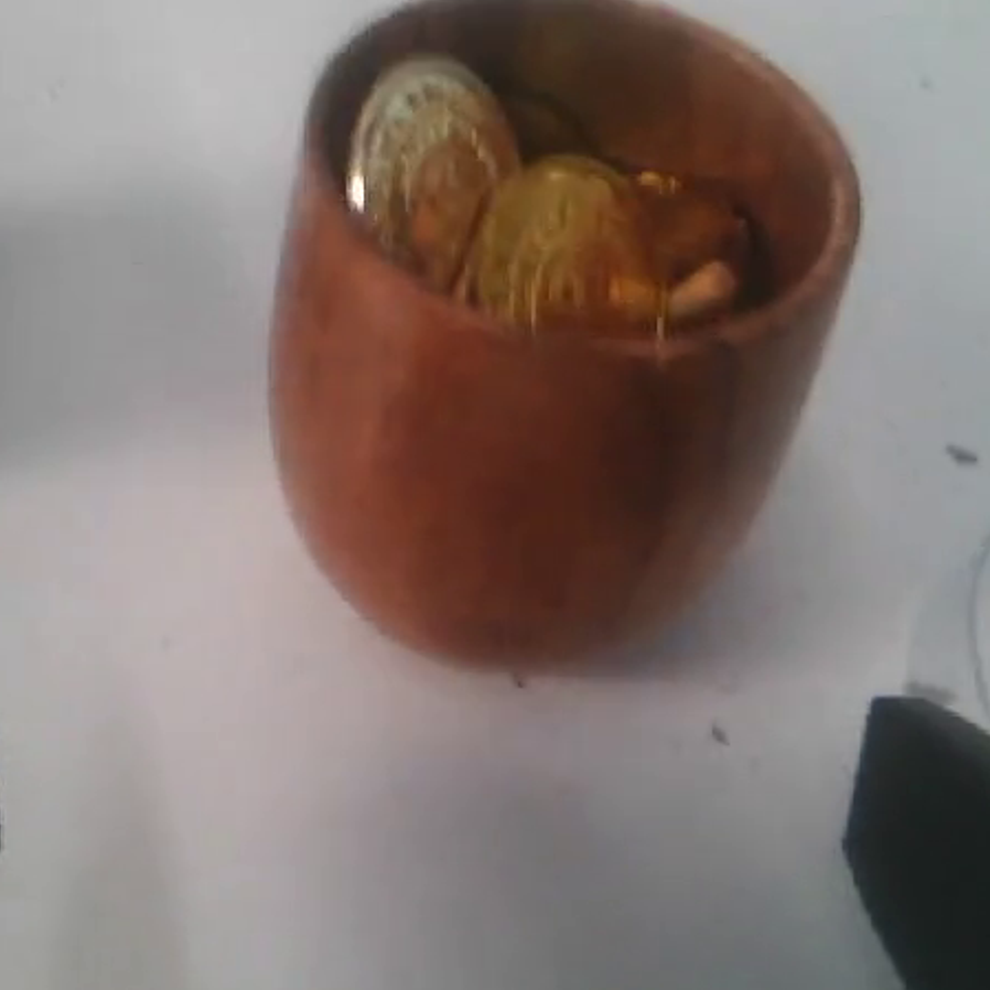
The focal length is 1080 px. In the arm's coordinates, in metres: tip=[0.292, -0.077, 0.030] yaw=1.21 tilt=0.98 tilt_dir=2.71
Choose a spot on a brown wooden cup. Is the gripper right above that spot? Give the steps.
Brown wooden cup: at (517, 501)
Going straight down, the gripper lands at: (388, 857)
Error right in the image ≈ 0.008 m
Error up in the image ≈ 0.023 m
Image right, in the arm's axes = (cos(yaw), sin(yaw)) = (cos(1.21), sin(1.21)) = (0.353, 0.936)
Image up, in the arm's axes = (-sin(yaw), cos(yaw)) = (-0.936, 0.353)
Move = error right * image right + error up * image up = 0.008 * (0.353, 0.936) + 0.023 * (-0.936, 0.353) = (-0.019, 0.016) m
Goal = tip + move = (0.292, -0.077) + (-0.019, 0.016) = (0.273, -0.061) m
Distance to move = sqrt((-0.019)^2 + 0.016^2) = 0.025 m
Lined up (within 0.02 m)? 0.025 >= 0.02, so no
